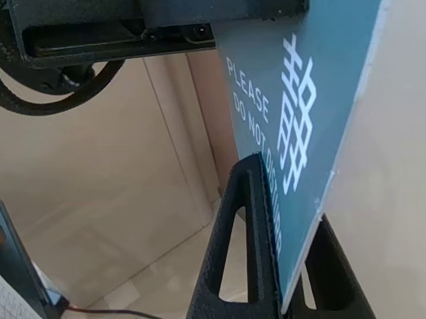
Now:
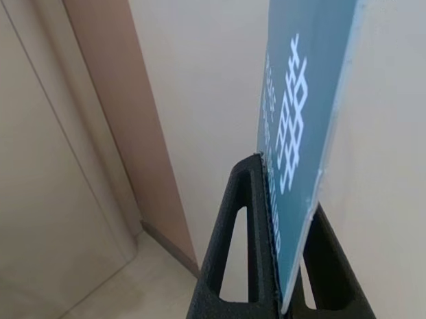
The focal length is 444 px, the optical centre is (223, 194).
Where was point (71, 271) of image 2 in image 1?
[153, 230]
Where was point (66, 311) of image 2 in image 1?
[146, 267]
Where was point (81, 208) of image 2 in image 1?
[167, 171]
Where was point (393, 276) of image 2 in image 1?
out of view
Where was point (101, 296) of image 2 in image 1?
[179, 256]
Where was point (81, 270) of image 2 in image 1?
[163, 229]
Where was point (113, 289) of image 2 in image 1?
[190, 250]
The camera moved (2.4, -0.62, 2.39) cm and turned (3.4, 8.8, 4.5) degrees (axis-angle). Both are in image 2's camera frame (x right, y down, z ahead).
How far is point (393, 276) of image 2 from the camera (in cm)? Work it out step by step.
Match in image 1: out of view, so can't triangulate
Depth by eye ≈ 45.1 cm
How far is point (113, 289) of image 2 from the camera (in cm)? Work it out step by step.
Match in image 1: (190, 250)
Lens distortion: small
Without the rotation = (190, 250) rotated by (-3.4, -8.8, -4.5) degrees = (125, 284)
Parallax in x = 125 - 113 = 12 px
Pixels from centre = 125 - 223 = -98 px
Depth = (focal length * move right - pixels from centre * move ahead) / parallax = (444 * 2.4 - (-98) * 2.39) / 12 = (1065.6 - (-234.22)) / 12 = 1299.82 / 12 = 108.3 cm
